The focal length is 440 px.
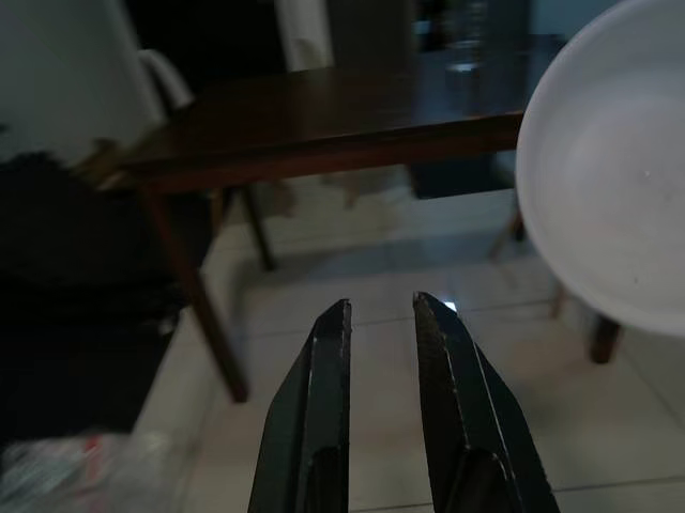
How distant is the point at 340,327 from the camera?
89 mm

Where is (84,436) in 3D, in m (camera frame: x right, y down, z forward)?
(-0.584, 0.407, 0.960)

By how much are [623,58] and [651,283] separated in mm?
103

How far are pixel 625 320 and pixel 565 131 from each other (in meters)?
0.09

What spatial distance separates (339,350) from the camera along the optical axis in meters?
0.08

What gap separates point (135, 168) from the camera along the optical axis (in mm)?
855

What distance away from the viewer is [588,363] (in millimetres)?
963

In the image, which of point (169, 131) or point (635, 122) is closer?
point (635, 122)

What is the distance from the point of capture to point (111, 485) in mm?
838

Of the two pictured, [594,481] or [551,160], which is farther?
[594,481]

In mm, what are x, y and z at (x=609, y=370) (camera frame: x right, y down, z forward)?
(569, 255, 945)

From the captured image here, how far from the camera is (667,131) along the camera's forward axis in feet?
0.67

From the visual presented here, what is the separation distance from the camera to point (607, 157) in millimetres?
209

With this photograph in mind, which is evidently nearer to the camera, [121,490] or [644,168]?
[644,168]

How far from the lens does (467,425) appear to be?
0.226 feet

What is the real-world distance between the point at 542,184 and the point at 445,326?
0.14 m

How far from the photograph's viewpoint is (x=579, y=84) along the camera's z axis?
20.0 centimetres

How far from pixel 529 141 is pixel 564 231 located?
0.146 ft

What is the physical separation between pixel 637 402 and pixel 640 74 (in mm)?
913

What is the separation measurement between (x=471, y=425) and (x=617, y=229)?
17.7cm

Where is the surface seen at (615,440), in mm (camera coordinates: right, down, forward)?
(525, 368, 850)
